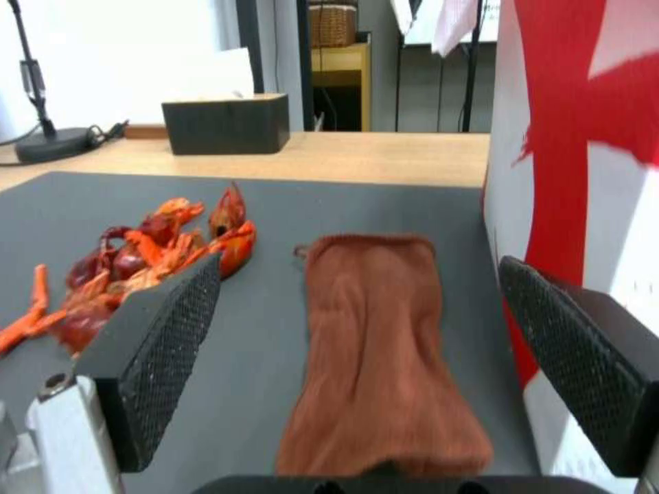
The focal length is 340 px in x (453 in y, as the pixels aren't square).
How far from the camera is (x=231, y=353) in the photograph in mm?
259

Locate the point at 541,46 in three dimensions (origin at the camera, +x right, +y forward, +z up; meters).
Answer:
(0.120, 0.188, 0.086)

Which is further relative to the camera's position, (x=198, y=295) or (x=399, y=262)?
(x=399, y=262)

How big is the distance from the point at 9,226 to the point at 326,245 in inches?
18.45

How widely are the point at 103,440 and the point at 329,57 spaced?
2.21 m

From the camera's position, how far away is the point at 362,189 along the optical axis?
48.2 cm

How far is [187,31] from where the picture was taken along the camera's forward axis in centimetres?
80.8

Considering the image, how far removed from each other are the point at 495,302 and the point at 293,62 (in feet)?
3.47

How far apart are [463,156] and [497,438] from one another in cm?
44.2

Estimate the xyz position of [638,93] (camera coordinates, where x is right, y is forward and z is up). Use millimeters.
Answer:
(108, 117, 41)

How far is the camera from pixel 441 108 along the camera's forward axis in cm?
249.8

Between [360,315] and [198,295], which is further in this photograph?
[360,315]

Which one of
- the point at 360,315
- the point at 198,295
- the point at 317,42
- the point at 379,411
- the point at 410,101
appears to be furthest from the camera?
the point at 410,101

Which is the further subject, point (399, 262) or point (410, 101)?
point (410, 101)

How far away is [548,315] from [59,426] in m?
0.12

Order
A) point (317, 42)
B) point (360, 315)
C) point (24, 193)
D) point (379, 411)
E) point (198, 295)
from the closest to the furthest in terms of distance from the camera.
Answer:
1. point (198, 295)
2. point (379, 411)
3. point (360, 315)
4. point (24, 193)
5. point (317, 42)

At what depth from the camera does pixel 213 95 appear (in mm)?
647

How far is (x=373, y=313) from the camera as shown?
0.733 ft

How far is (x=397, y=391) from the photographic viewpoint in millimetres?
170

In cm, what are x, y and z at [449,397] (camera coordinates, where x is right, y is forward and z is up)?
(6.8, 19.1, -6.4)

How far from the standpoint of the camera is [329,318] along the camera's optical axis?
0.766 ft

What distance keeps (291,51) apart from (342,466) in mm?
1150

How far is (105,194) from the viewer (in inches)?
20.90
